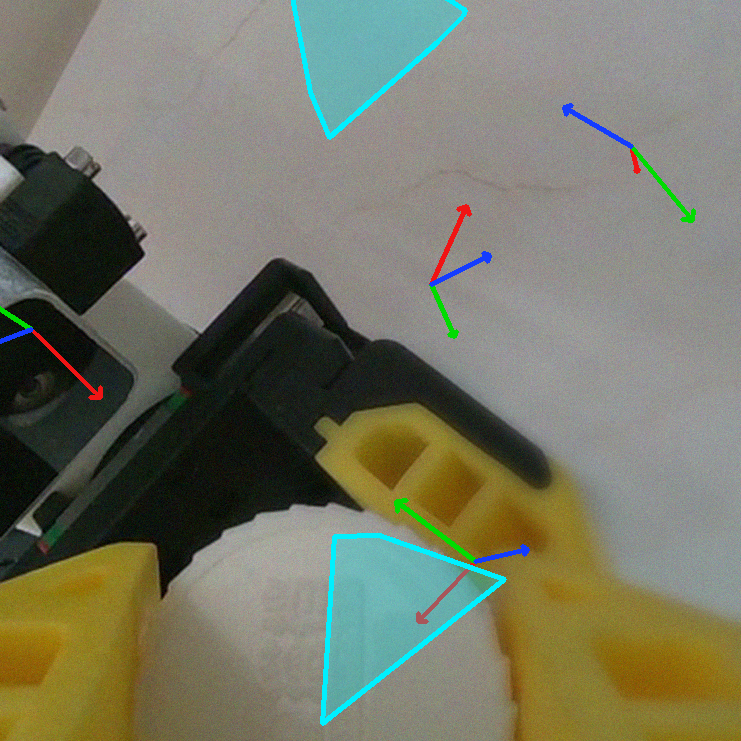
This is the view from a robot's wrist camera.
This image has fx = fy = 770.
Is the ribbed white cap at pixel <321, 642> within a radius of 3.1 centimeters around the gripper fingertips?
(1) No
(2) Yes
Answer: (2) Yes
